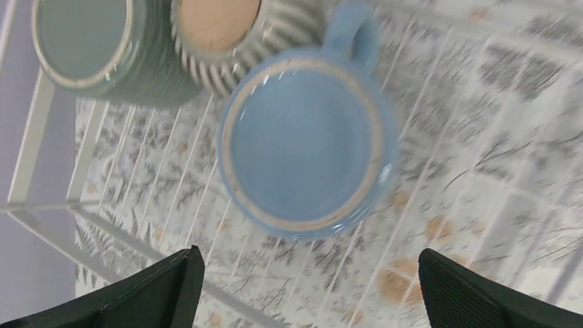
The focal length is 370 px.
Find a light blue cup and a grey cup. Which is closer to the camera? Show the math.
Light blue cup: at (308, 132), depth ≈ 19.4 cm
Grey cup: at (101, 34), depth ≈ 23.8 cm
Compare the depths: 19.4 < 23.8
Answer: light blue cup
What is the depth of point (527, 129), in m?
0.277
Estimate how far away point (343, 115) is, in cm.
18.8
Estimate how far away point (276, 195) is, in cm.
20.1
